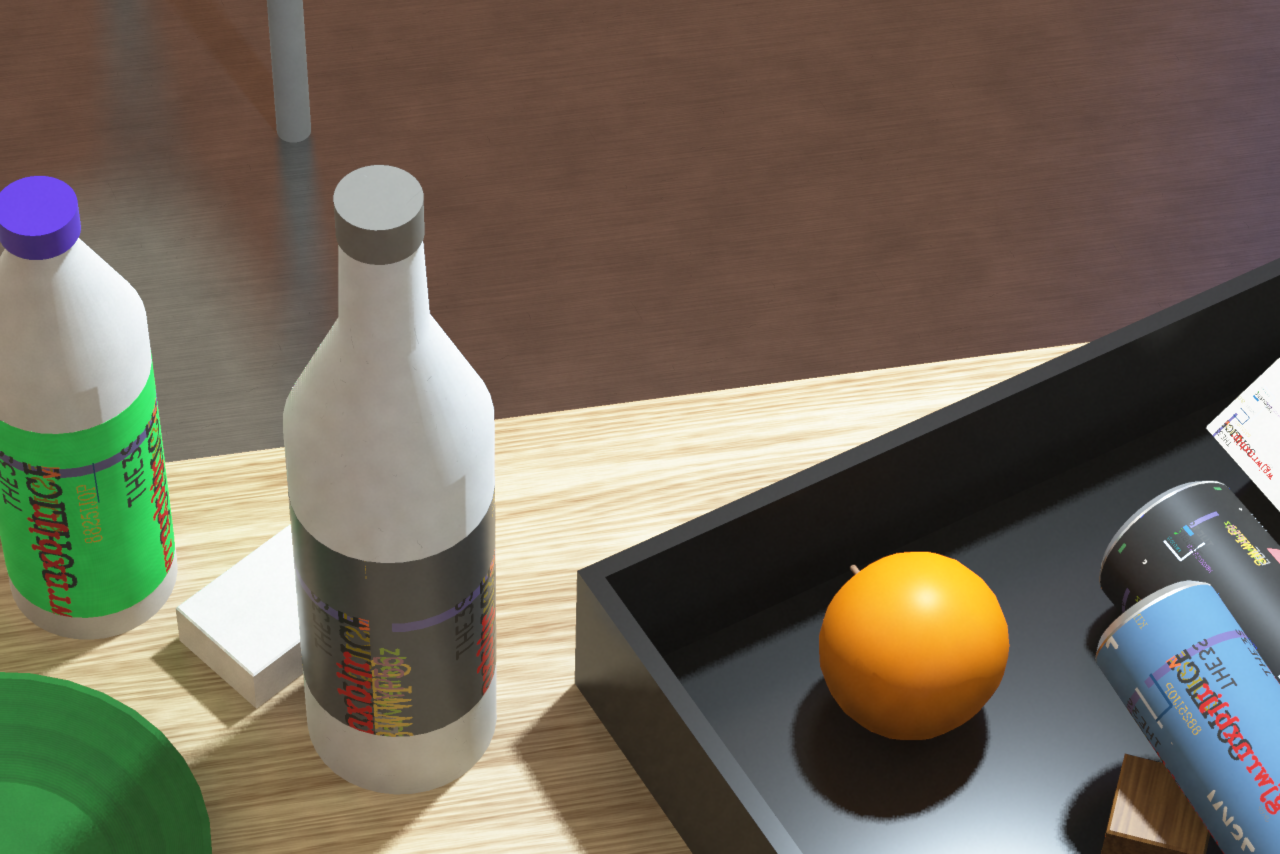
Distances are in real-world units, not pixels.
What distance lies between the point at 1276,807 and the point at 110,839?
0.445 metres

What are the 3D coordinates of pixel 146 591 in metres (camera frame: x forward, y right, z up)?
(1.383, -0.200, -0.067)

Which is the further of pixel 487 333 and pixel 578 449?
pixel 487 333

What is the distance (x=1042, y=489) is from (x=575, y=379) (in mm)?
1196

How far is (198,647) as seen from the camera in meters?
1.379

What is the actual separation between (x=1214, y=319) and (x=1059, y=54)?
146.4cm

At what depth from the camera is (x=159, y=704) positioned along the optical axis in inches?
53.95

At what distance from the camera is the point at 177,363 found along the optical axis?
2623 mm

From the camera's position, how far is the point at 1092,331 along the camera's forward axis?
266.9 cm

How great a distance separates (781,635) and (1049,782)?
0.413ft

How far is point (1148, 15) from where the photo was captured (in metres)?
2.901

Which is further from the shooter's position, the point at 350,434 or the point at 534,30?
the point at 534,30

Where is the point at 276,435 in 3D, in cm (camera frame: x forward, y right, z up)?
(258.0, -27.5, -0.6)

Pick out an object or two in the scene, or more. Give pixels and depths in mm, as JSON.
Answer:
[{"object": "bottle", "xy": [392, 513], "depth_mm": 1209}]

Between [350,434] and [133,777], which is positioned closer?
[350,434]

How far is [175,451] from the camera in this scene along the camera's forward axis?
8.422 feet

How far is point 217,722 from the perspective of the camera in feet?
4.480

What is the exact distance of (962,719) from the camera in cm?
133.9
